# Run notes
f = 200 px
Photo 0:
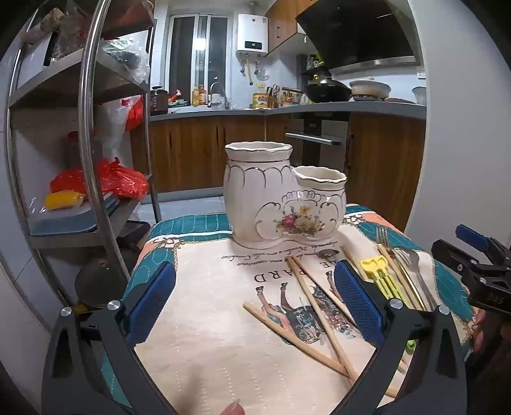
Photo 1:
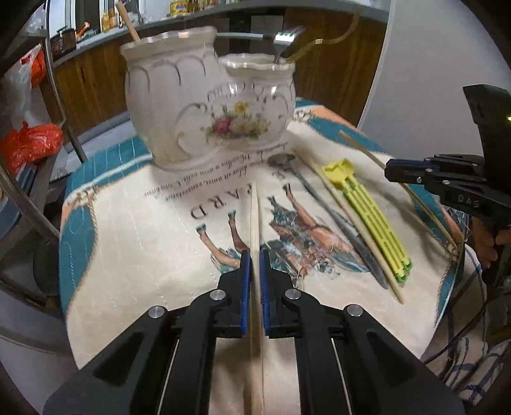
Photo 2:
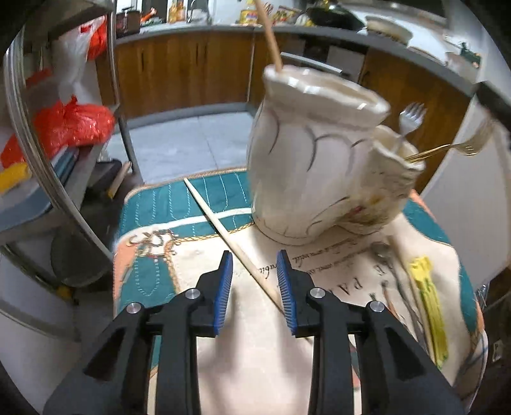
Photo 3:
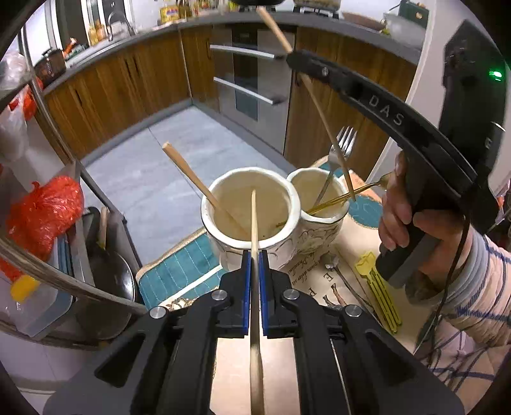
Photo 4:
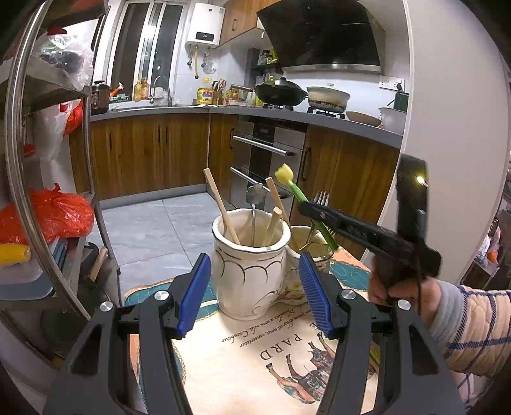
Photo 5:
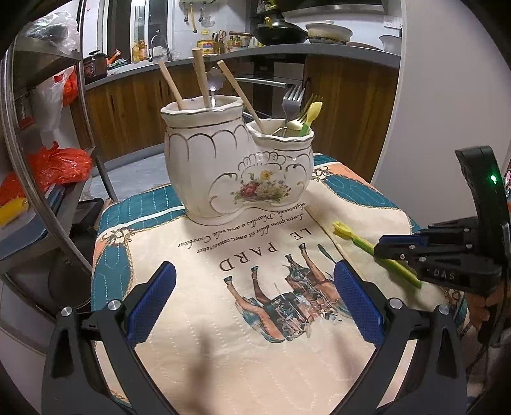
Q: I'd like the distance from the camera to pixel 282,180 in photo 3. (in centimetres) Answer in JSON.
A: {"value_cm": 17.9}
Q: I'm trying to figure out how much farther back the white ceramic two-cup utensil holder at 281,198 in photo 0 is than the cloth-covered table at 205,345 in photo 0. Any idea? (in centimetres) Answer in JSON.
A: {"value_cm": 9.9}
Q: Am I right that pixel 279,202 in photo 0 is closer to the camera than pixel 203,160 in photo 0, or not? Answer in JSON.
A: {"value": true}
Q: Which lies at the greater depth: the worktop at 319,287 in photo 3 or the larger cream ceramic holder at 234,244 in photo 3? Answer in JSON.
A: {"value": "worktop"}
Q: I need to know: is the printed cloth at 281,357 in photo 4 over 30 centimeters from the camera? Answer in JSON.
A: {"value": false}
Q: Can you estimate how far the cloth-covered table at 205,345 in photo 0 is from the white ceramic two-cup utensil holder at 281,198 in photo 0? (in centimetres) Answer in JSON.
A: {"value_cm": 17.6}
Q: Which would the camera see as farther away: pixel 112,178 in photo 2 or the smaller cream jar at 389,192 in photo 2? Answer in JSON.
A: {"value": "pixel 112,178 in photo 2"}
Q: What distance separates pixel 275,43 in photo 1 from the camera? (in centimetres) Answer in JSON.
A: {"value_cm": 16.6}
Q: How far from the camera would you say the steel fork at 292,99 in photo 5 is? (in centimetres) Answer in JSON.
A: {"value_cm": 22.9}
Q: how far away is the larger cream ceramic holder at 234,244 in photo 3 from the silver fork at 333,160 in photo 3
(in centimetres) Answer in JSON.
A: {"value_cm": 15.8}
